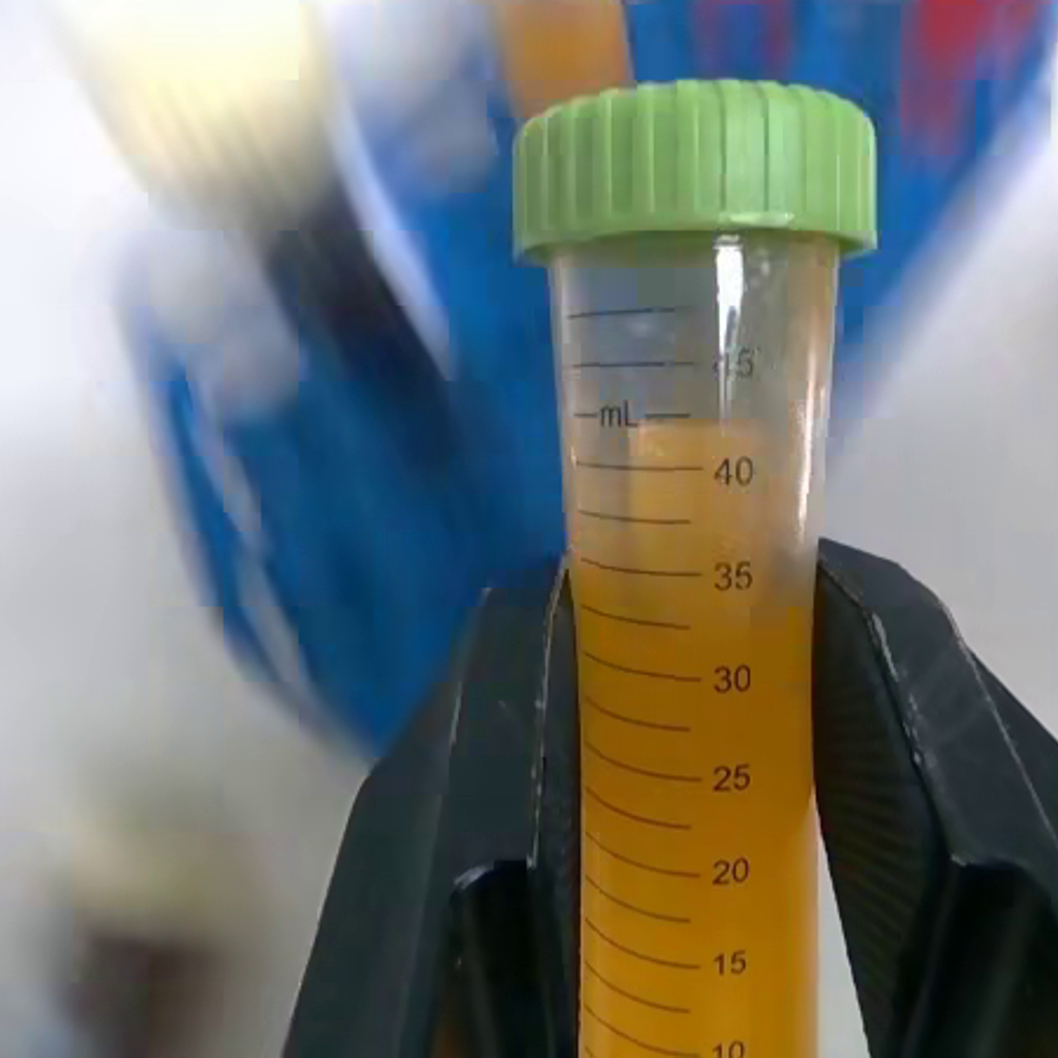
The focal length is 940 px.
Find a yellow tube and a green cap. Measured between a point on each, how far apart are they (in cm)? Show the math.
Yellow tube: pixel (697, 635), depth ≈ 8.4 cm
Green cap: pixel (697, 165), depth ≈ 7.5 cm
Gap across the image ≈ 3.9 cm
Depth gap = 8.4 − 7.5 = 0.9 cm
Total distance = √(gap across the image² + depth gap²) = √(3.9² + 0.9²) = 4.0 cm
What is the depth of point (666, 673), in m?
0.085
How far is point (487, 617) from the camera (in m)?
0.083
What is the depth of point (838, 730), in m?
0.082
